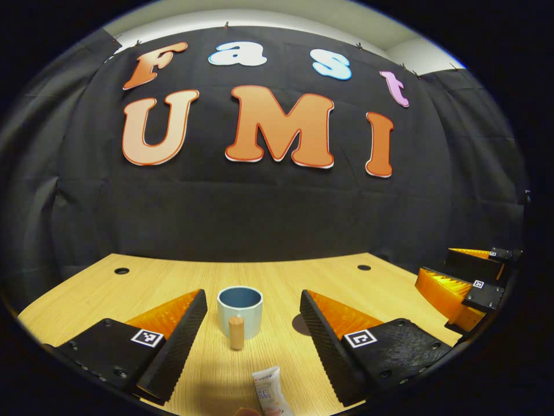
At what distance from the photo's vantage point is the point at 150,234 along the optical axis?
0.521m

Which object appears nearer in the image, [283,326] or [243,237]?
[283,326]

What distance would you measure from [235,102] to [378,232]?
30.12 inches

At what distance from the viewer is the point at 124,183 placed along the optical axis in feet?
1.520

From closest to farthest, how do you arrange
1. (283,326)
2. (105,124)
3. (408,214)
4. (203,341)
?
(203,341) → (283,326) → (105,124) → (408,214)

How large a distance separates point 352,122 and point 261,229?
532mm

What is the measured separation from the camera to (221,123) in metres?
0.490

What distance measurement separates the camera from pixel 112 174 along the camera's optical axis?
44.5cm

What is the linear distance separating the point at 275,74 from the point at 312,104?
0.176m

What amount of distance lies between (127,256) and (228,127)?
64.4cm

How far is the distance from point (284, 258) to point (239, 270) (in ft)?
0.569

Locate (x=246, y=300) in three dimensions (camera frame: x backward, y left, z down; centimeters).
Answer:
(-30.6, 5.3, 20.0)

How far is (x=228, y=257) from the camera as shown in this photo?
0.595 m

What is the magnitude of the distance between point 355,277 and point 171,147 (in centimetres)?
74.2

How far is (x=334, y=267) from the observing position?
1.931 feet

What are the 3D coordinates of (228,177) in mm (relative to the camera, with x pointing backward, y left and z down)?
(-533, 145, -106)

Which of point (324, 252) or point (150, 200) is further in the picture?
point (324, 252)

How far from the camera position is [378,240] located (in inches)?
27.73

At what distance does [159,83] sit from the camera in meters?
0.406

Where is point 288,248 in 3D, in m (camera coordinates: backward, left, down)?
(-0.629, -0.044, 0.160)

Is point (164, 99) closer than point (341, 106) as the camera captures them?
Yes

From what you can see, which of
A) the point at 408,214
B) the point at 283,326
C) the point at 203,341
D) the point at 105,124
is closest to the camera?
the point at 203,341

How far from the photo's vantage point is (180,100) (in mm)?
441
